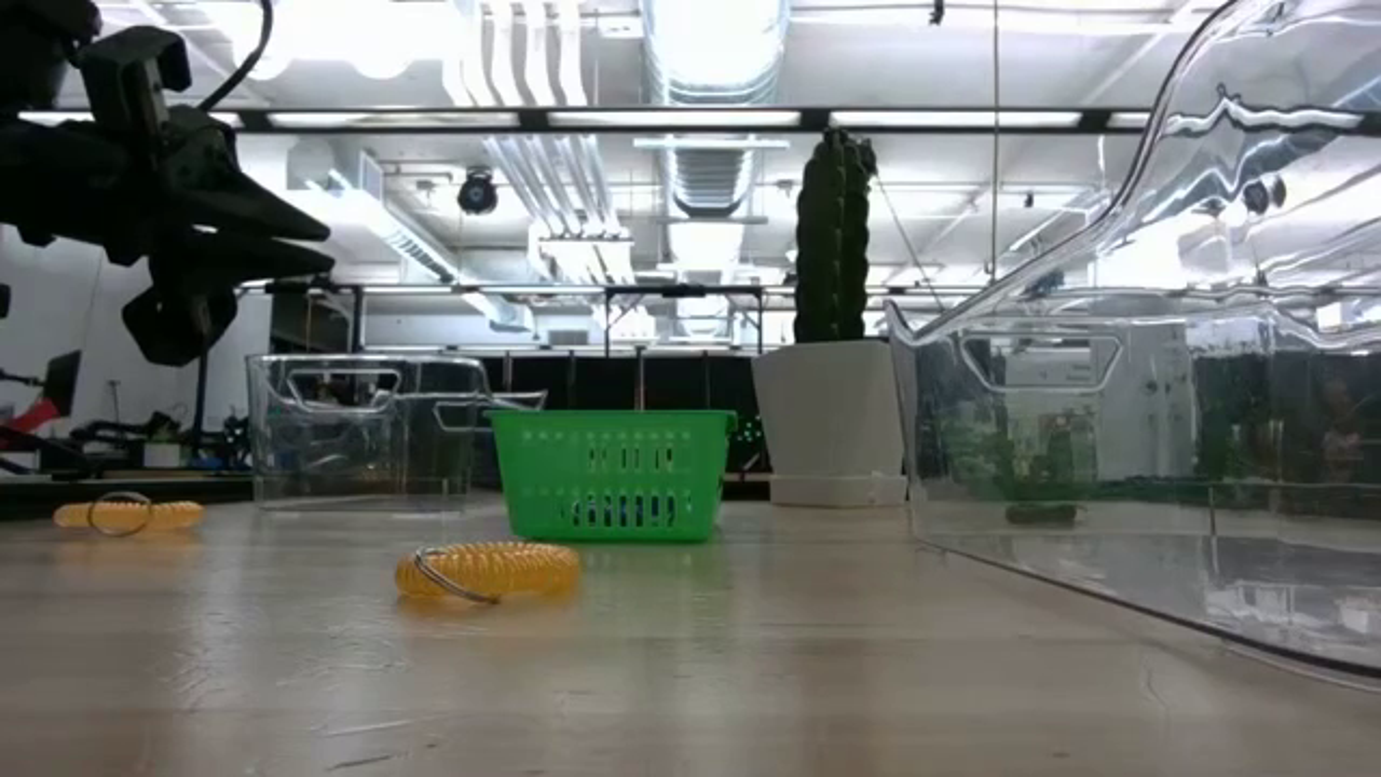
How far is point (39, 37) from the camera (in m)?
0.372
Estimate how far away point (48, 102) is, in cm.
39.3
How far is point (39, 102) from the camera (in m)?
0.395
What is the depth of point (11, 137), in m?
0.359
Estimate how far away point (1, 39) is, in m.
0.360
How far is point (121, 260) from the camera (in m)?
0.383
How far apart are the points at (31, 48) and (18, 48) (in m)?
0.005
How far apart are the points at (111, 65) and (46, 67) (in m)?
0.107
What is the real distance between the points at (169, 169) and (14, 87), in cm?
11.1
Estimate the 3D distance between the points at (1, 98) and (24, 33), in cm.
4.3
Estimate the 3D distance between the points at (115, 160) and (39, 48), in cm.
7.4
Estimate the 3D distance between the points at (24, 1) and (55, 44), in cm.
2.1
